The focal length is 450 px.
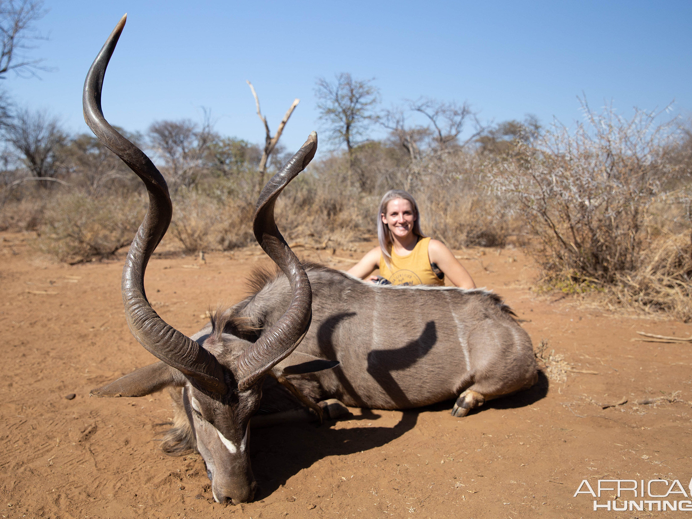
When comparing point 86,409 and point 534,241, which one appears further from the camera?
point 534,241

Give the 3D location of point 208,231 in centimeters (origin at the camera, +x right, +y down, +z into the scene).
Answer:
(-352, -72, 1150)

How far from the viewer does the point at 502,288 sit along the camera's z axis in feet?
23.7

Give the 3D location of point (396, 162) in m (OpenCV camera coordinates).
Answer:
(2.91, -5.61, 26.09)

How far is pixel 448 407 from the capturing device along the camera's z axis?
368 centimetres

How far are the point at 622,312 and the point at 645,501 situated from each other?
3.84 metres

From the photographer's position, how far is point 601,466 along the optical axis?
2.66 metres

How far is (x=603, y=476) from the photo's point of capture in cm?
257

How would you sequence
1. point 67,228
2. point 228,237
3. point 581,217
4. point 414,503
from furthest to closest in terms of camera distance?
point 228,237, point 67,228, point 581,217, point 414,503

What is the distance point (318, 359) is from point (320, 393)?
813 millimetres

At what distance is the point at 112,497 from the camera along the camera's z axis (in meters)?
2.50

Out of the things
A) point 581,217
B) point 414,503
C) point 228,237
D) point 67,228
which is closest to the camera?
point 414,503

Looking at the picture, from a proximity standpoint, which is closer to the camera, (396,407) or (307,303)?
(307,303)

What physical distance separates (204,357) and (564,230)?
18.6ft

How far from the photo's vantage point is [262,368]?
7.57ft

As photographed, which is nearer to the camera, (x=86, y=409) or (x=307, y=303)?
(x=307, y=303)

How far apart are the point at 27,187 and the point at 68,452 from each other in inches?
857

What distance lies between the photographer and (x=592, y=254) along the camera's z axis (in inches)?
239

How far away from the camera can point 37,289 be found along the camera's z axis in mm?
7230

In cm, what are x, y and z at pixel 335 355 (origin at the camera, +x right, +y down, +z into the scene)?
(-8, 71, 337)

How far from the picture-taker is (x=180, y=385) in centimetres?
256

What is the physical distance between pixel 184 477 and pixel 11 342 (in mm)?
3390

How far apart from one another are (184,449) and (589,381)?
132 inches
